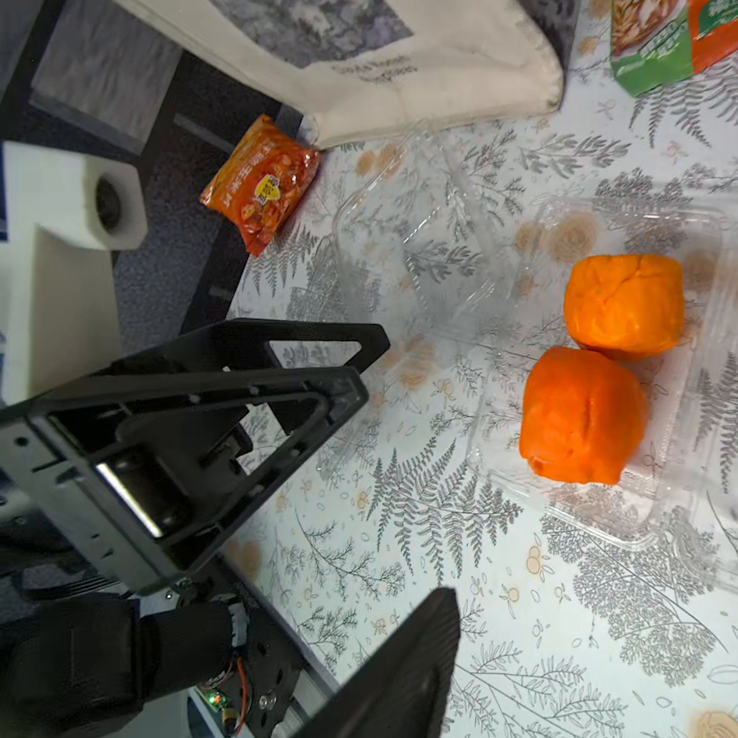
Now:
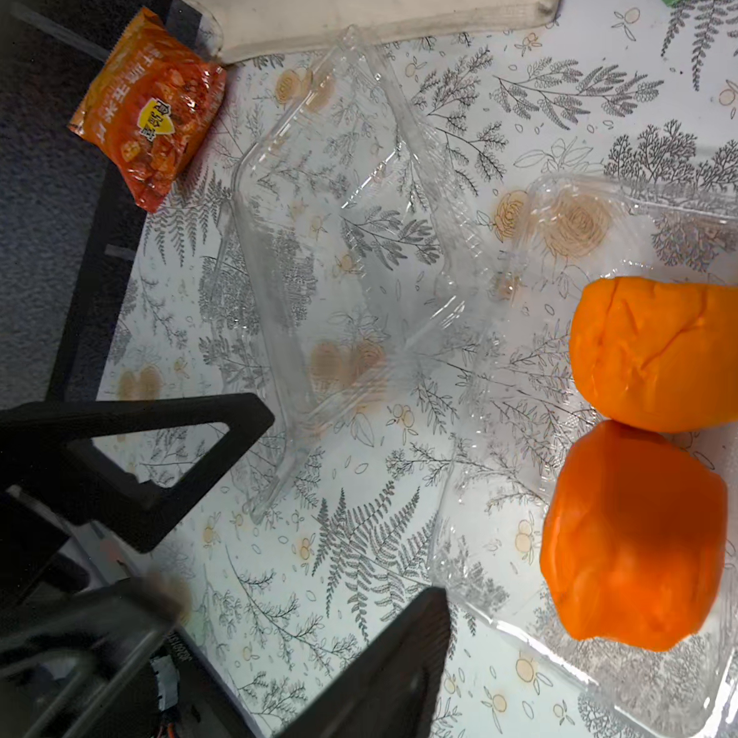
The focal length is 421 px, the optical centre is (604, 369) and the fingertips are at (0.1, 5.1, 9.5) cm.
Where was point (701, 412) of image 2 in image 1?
[644, 334]
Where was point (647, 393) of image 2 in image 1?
[606, 320]
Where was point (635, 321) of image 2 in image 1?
[599, 278]
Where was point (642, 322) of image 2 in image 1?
[602, 277]
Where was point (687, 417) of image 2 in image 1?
[630, 335]
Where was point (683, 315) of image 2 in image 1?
[626, 270]
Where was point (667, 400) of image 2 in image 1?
[617, 324]
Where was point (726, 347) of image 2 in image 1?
[653, 288]
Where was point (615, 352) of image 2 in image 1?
[587, 299]
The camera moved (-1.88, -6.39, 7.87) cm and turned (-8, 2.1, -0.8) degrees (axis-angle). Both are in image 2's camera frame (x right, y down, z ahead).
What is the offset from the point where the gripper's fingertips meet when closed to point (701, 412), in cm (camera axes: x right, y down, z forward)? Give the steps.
Match in image 1: (644, 334)
Lens distortion: small
With the camera's turn undone = (644, 334) rotated by (8, -2.1, 0.8) degrees = (630, 274)
Shift in y = 274 - 412 = -138 px
Pixels from centre = 274 - 369 = -95 px
Depth = (focal length * move down - pixels from centre * move ahead) / shift = (421 * (-6.39) - (-95) * 7.87) / (-138) = (-2690.19 - (-747.65)) / (-138) = -1942.54 / (-138) = 14.1 cm
Right of the camera = (x - centre x) * depth / focal length = (701 - 604) * 14.1 / 421 = 3.2 cm
Down from the camera = (y - centre y) * depth / focal length = (412 - 369) * 14.1 / 421 = 1.4 cm
Offset = (right, down, depth) - fingertips = (3.2, 1.4, 14.1) - (0.1, 5.1, 9.5) = (3.1, -3.7, 4.6) cm
Between the fingers? no
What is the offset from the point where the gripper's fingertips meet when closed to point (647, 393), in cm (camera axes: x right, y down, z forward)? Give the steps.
Match in image 1: (606, 320)
Lens distortion: small
With the camera's turn undone = (606, 320) rotated by (8, -2.1, 0.8) degrees = (592, 259)
Shift in y = 259 - 393 = -134 px
Pixels from centre = 259 - 369 = -110 px
Depth = (focal length * move down - pixels from centre * move ahead) / shift = (421 * (-6.39) - (-110) * 7.87) / (-134) = (-2690.19 - (-865.7)) / (-134) = -1824.49 / (-134) = 13.6 cm
Right of the camera = (x - centre x) * depth / focal length = (647 - 604) * 13.6 / 421 = 1.4 cm
Down from the camera = (y - centre y) * depth / focal length = (393 - 369) * 13.6 / 421 = 0.8 cm
Offset = (right, down, depth) - fingertips = (1.4, 0.8, 13.6) - (0.1, 5.1, 9.5) = (1.3, -4.3, 4.1) cm
Between the fingers? no
